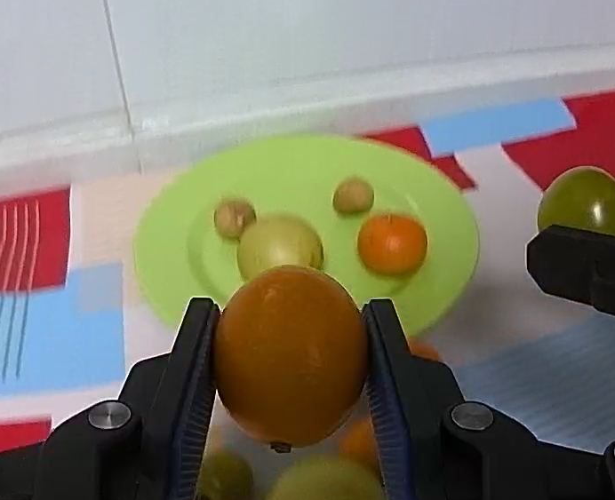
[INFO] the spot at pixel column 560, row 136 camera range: 0.45 m.
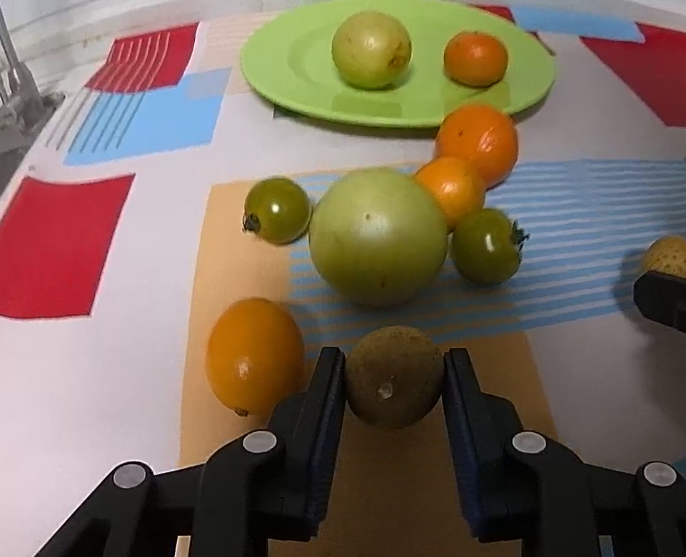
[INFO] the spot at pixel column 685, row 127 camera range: 0.24 m.
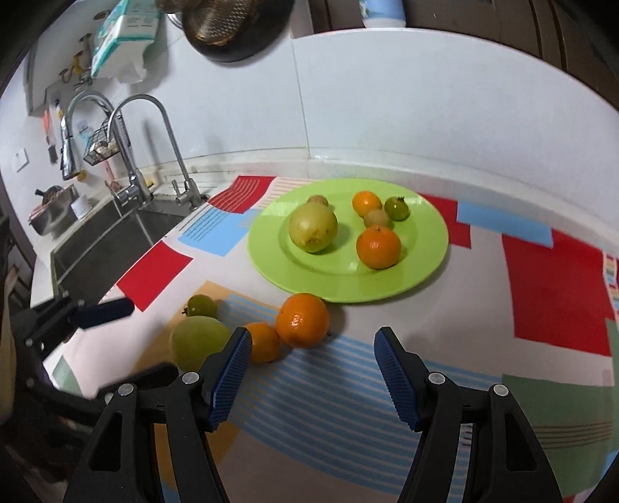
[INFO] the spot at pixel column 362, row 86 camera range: 0.25 m.
